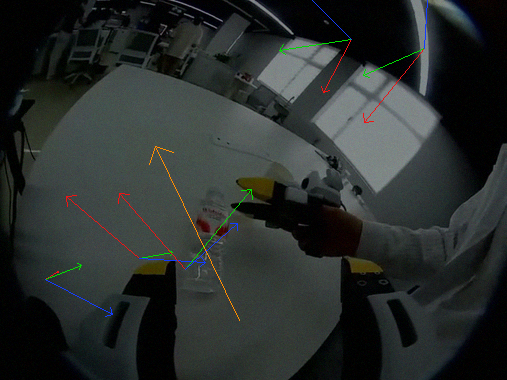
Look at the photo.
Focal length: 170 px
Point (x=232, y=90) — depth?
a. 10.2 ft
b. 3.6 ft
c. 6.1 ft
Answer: a.
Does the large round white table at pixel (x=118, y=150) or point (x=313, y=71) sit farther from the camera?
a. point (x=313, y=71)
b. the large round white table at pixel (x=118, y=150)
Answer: a.
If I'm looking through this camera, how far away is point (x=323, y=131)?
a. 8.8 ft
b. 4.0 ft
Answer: a.
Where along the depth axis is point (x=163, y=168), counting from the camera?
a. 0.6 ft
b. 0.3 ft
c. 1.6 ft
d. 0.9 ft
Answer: d.
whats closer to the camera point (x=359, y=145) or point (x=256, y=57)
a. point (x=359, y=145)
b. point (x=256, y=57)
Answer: a.
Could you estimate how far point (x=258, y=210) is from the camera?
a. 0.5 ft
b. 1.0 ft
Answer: b.
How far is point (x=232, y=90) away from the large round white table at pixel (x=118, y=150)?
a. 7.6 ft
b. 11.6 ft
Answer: b.
